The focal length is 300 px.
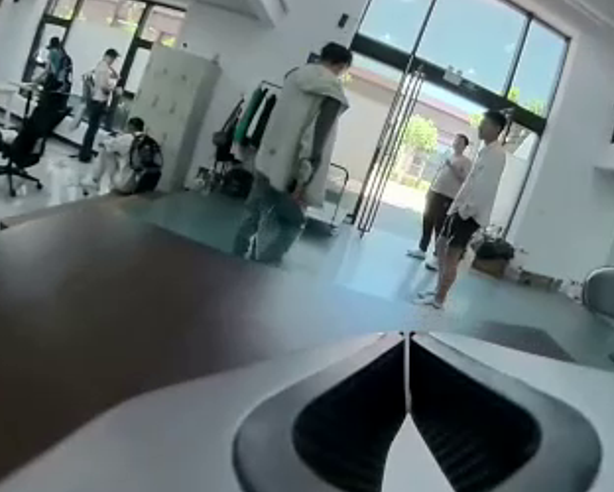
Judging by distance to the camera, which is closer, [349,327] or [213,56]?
[349,327]

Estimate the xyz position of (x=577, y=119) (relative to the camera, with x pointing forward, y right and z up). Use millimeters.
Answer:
(3129, 4231, 1958)

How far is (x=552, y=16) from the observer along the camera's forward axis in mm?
2693

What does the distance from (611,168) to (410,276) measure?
12.961 feet

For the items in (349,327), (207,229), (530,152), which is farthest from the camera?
(530,152)

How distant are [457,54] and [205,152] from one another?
153.76 inches

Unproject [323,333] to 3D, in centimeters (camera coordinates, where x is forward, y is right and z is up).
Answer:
(52.5, 2.5, -15.2)

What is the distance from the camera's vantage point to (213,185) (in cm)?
381.5

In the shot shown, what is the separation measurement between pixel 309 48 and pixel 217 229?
8.413 feet

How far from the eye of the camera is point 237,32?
3.455 m

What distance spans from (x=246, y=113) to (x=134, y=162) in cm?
132.6

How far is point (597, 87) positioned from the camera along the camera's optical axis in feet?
9.410

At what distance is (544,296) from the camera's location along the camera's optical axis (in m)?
3.491

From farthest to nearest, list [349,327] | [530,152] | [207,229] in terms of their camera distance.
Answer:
[530,152]
[207,229]
[349,327]

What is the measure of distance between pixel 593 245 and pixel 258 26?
21.350 ft

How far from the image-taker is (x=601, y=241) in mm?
3646

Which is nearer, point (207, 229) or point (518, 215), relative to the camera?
point (207, 229)

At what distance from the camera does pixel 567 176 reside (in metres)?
3.441

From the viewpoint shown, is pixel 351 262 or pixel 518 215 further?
pixel 518 215

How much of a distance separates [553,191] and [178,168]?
5.529 m

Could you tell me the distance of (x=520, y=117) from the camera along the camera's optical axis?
350.1 cm

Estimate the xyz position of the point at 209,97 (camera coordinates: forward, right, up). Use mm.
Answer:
(3692, -1361, 1863)

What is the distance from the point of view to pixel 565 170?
3.420 metres
